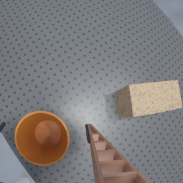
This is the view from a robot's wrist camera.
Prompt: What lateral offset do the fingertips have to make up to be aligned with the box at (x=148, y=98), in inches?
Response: The left/right displacement of the box at (x=148, y=98) relative to the tool tip is 6.3 inches right.

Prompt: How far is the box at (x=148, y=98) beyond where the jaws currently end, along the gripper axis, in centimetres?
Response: Ignoring sideways offset, the box at (x=148, y=98) is ahead of the fingertips along the gripper's pointing direction by 6.9 centimetres.

